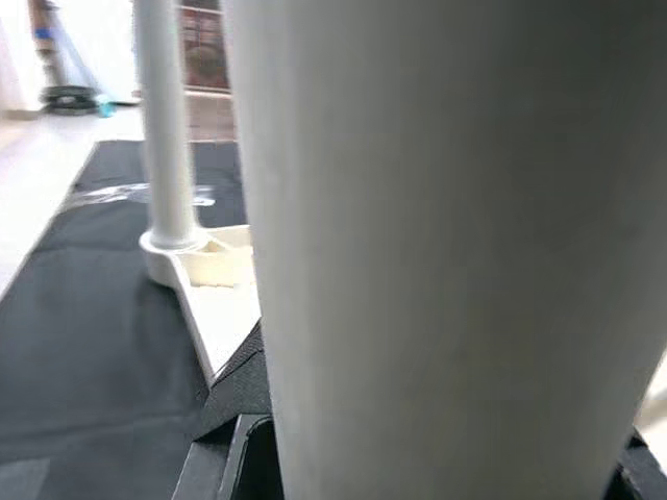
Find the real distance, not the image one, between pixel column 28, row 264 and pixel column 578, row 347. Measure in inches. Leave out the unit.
15.8
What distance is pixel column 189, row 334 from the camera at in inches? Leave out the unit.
11.7
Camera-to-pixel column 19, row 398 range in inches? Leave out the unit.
9.5
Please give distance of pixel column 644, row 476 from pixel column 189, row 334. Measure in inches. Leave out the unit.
11.0
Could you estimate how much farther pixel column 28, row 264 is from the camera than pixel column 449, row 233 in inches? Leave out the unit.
11.8
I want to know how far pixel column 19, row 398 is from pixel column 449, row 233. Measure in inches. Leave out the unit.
11.5
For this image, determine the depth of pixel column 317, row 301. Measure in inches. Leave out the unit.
1.9
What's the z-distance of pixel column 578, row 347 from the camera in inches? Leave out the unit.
1.8
